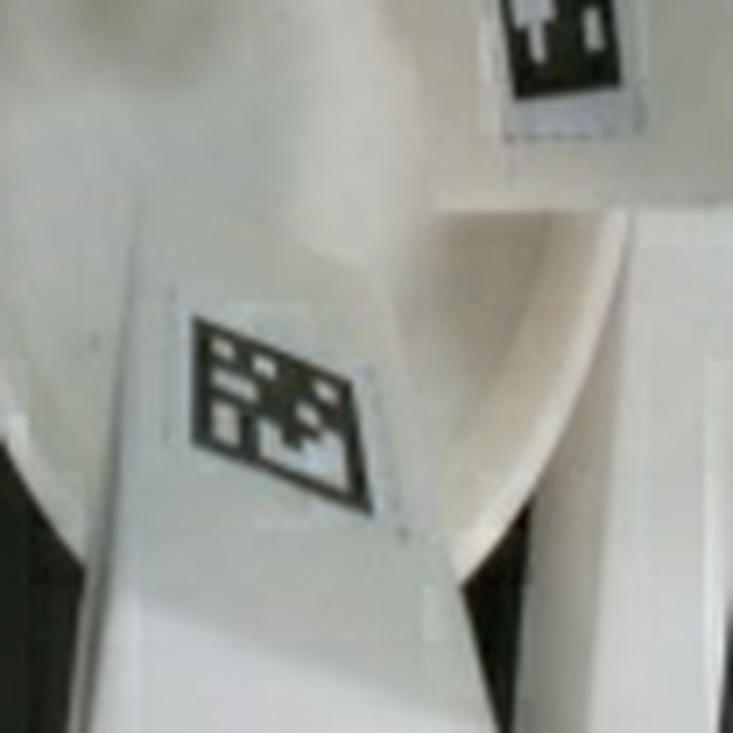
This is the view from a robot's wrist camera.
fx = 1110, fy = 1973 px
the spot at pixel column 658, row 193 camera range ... 11.9cm
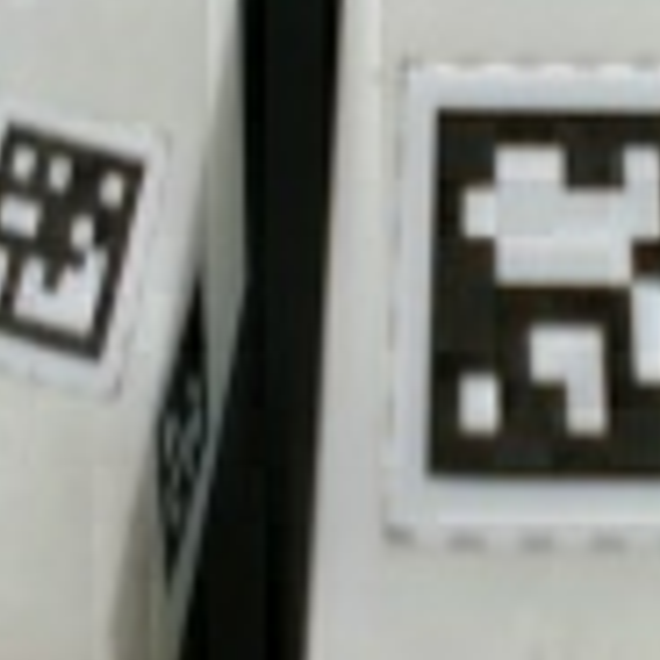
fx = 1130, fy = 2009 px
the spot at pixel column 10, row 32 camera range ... 17.3cm
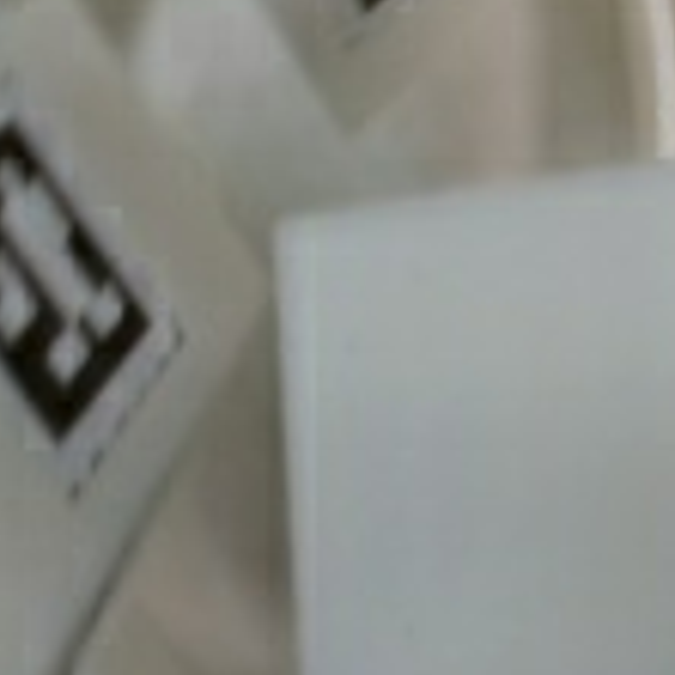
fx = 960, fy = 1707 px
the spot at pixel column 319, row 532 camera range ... 8.1cm
